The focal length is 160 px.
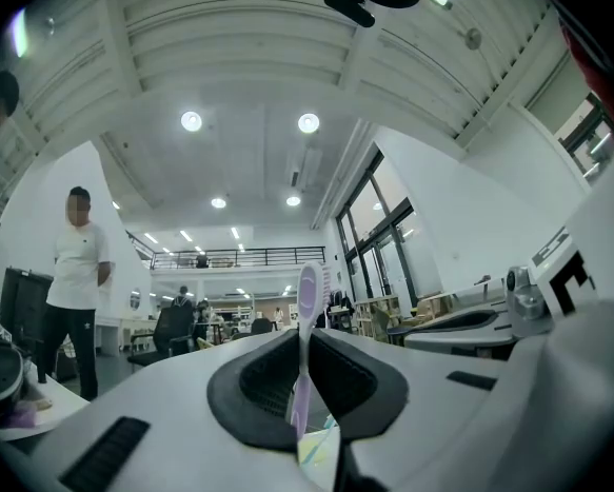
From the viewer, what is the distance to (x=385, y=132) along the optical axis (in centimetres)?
298.6

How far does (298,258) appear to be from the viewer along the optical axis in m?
6.49

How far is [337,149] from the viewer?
4341mm

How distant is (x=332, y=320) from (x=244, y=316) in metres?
3.17

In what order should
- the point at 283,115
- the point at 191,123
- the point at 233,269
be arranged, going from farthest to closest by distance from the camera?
the point at 233,269
the point at 283,115
the point at 191,123

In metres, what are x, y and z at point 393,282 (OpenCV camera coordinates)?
(2.125, 0.895, 3.571)

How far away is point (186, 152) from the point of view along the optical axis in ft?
12.16

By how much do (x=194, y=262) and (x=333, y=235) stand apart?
18.208 feet

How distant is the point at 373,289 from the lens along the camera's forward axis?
14.109 feet

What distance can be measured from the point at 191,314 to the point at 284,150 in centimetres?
477.2

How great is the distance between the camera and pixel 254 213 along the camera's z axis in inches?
257.97

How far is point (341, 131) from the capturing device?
381.7 cm

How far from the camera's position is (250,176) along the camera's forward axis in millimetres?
5081

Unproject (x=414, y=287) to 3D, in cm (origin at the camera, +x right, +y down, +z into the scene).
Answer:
(230.5, 86.5, 297.4)

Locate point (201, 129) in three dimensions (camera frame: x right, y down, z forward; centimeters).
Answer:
(-283.9, -323.1, 327.2)

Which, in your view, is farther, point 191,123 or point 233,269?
point 233,269

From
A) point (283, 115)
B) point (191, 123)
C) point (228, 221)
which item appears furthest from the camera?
point (228, 221)

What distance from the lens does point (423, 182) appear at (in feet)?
7.69

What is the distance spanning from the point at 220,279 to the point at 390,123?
19.614 ft

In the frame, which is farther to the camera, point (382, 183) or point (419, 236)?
point (382, 183)

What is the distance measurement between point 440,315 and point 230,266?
628.6cm

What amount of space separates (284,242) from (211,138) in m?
4.61
